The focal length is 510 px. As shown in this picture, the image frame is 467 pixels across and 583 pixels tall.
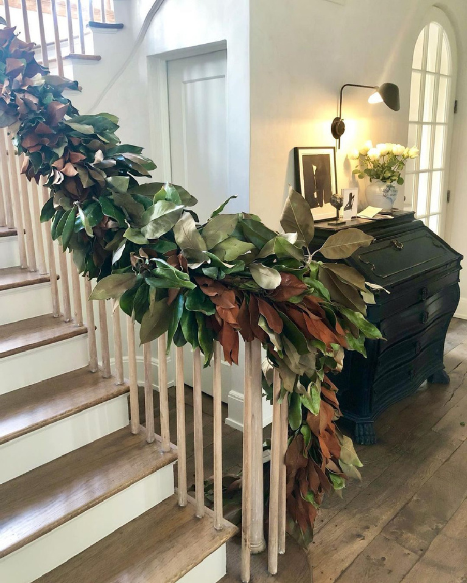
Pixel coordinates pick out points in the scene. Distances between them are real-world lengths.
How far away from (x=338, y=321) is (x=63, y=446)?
1.02 meters

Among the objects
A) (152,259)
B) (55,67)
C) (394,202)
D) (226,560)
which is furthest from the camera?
(394,202)

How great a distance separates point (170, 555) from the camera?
1.48 meters

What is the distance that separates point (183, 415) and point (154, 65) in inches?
82.6

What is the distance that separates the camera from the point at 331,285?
1.35 m

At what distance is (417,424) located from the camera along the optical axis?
111 inches

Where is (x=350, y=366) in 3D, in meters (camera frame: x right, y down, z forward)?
(0.59, 0.37, 2.57)

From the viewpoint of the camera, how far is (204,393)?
10.6 feet

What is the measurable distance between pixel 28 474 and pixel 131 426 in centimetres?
37

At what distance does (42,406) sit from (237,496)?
743 mm

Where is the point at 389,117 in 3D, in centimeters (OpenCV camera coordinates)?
(102, -113, 333)

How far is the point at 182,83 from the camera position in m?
2.87

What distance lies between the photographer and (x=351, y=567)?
1.85m

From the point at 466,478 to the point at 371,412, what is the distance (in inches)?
20.0

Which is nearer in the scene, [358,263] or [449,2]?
[358,263]

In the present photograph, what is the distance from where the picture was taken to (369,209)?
9.64 ft

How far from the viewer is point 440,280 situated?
2908mm

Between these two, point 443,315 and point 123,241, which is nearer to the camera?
point 123,241

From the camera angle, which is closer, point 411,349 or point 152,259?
point 152,259

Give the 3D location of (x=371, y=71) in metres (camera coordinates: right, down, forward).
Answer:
(0.82, -1.31, 3.04)

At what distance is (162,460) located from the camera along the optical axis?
5.51 feet

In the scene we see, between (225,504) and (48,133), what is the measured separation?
52.2 inches

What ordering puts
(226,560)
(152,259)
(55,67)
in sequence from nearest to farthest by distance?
(152,259), (226,560), (55,67)
